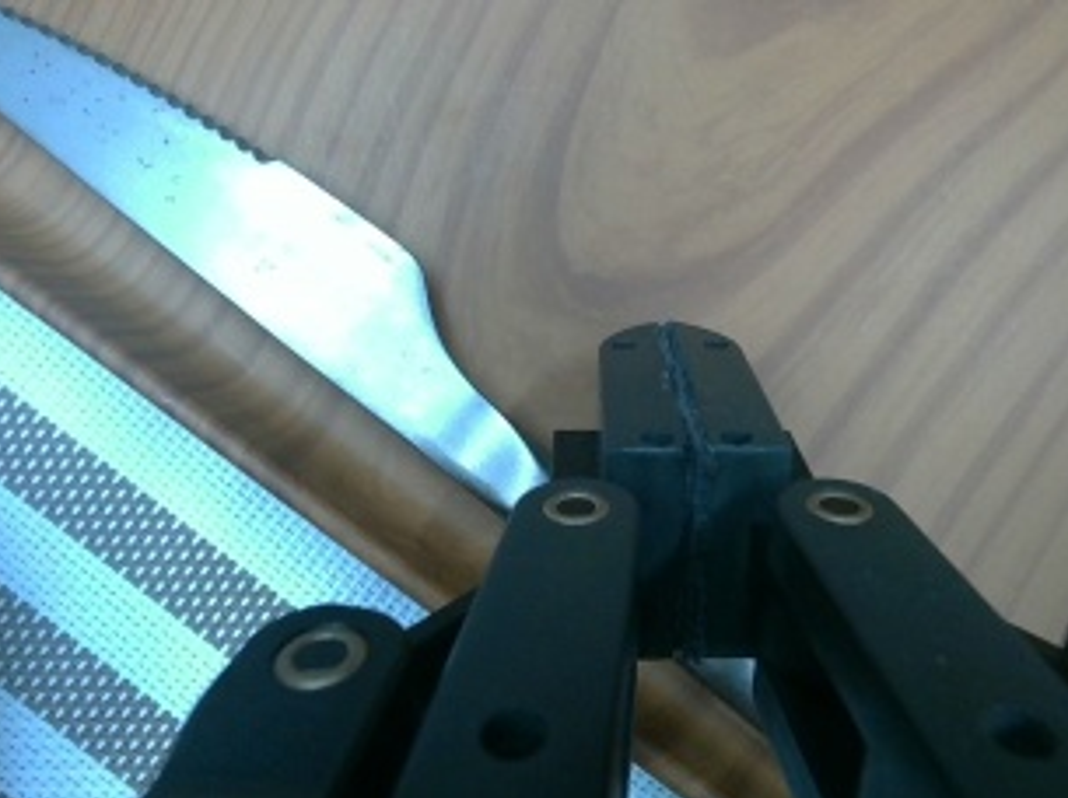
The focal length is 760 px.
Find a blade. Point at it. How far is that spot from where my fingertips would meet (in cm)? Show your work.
Where the fingertips would meet: at (677, 433), depth ≈ 11.2 cm
Blade: at (278, 243), depth ≈ 11.0 cm
Forward = object depth - fingertip depth = 11.0 - 11.2 = -0.2 cm
Right of the fingertips ≈ -5.8 cm
Down from the fingertips ≈ -2.8 cm
Straight-line distance = √(forward² + right² + down²) = √((-0.2)² + (-5.8)² + (-2.8)²) = 6.4 cm
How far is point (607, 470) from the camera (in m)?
0.080
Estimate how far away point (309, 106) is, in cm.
11.3
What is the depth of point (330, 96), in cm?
11.3
